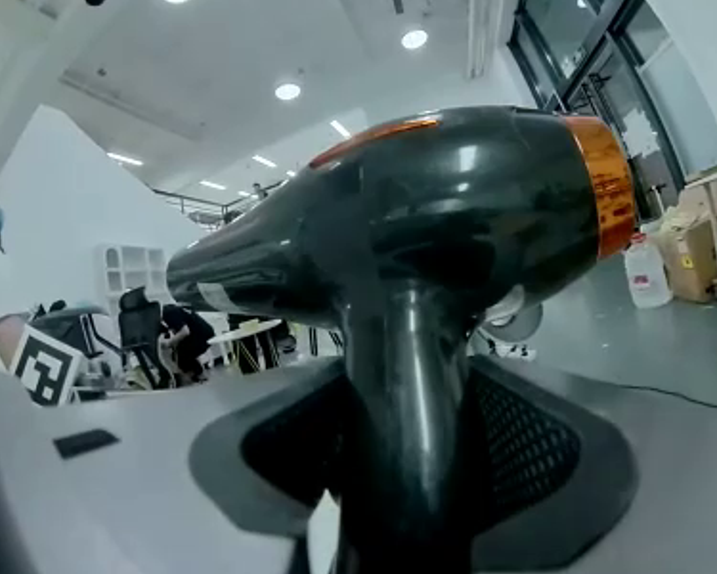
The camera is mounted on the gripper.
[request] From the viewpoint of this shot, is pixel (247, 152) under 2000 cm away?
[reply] yes
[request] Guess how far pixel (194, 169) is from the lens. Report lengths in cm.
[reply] approx. 861.4 cm
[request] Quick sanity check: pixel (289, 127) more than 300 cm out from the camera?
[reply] yes
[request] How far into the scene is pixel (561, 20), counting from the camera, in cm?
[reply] approx. 231.5 cm
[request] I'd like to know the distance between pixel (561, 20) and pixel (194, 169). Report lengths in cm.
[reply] approx. 1062.1 cm
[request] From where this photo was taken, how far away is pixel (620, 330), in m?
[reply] approx. 1.426 m
